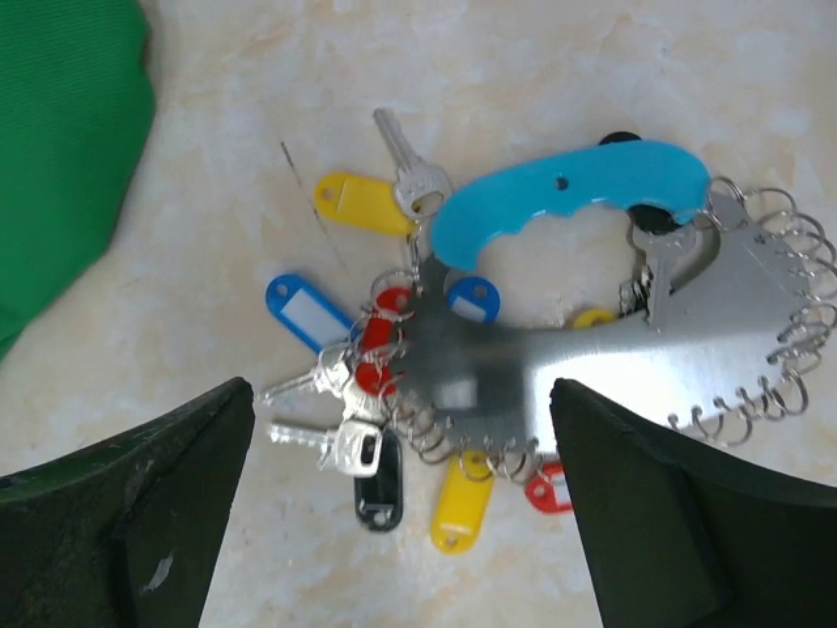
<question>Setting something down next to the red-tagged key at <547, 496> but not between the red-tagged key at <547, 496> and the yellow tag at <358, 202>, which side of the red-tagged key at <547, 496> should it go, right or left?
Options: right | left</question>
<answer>right</answer>
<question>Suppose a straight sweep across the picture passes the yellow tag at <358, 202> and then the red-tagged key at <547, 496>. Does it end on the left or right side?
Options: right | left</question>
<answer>right</answer>
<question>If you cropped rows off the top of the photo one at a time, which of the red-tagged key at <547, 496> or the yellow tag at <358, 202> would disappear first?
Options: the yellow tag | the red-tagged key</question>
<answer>the yellow tag</answer>
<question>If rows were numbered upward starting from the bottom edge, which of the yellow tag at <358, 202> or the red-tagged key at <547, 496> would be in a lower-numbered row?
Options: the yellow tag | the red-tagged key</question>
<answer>the red-tagged key</answer>
